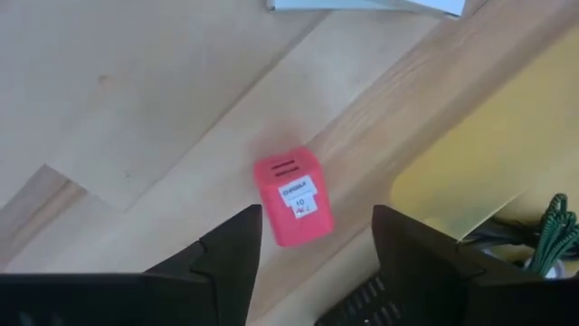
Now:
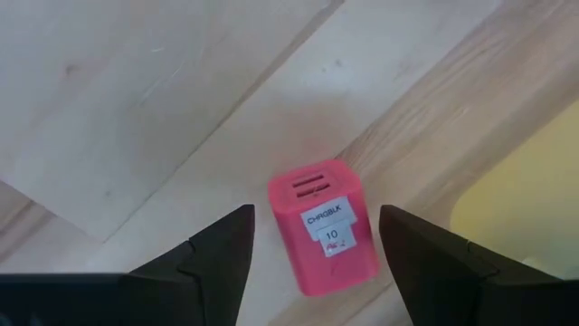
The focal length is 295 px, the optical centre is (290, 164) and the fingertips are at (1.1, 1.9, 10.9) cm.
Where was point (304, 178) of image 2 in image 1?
[280, 163]
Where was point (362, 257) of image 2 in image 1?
[322, 218]
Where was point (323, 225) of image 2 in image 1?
[294, 195]
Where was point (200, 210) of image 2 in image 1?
[200, 186]
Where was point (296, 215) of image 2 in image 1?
[274, 189]
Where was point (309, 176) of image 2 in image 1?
[284, 160]
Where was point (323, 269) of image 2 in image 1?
[294, 227]
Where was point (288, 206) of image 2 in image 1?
[268, 182]
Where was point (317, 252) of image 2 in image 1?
[290, 215]
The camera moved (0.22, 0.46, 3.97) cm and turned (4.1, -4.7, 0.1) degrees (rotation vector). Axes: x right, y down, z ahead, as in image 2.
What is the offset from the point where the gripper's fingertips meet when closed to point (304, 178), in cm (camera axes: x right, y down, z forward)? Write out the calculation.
Match in image 1: (280, 163)
Lens distortion: small
With the camera's turn undone = (280, 163) rotated by (-4.1, 4.7, -0.1) degrees = (304, 184)
Shift in y = 184 − 178 = 6 px, too small to triangulate
Estimated depth ≈ 11.5 cm
Right of the camera = (x − centre x) × depth ÷ focal length = (304 − 290) × 11.5 ÷ 295 = 0.5 cm
Down from the camera = (y − centre y) × depth ÷ focal length = (178 − 164) × 11.5 ÷ 295 = 0.5 cm
Offset = (right, down, depth) − fingertips = (0.5, 0.5, 11.5) − (1.1, 1.9, 10.9) = (-0.6, -1.4, 0.6) cm
Would closing now pinch that exact spot? maybe
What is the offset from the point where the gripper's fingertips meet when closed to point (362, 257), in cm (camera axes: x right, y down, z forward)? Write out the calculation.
Match in image 1: (322, 218)
Lens distortion: small
With the camera's turn undone = (322, 218) rotated by (-4.1, 4.7, -0.1) degrees = (348, 241)
Shift in y = 241 − 257 = -16 px
Pixels from centre = 241 − 164 = 77 px
Depth = (focal length × move down − pixels from centre × move ahead) ÷ shift = (295 × 0.46 − 77 × 3.97) ÷ (-16) = (135.7 − 305.69) ÷ (-16) = -169.99 ÷ (-16) = 10.6 cm
Right of the camera = (x − centre x) × depth ÷ focal length = (362 − 290) × 10.6 ÷ 295 = 2.6 cm
Down from the camera = (y − centre y) × depth ÷ focal length = (257 − 164) × 10.6 ÷ 295 = 3.3 cm
Offset = (right, down, depth) − fingertips = (2.6, 3.3, 10.6) − (1.1, 1.9, 10.9) = (1.5, 1.4, -0.3) cm
Would closing now pinch that exact spot? maybe
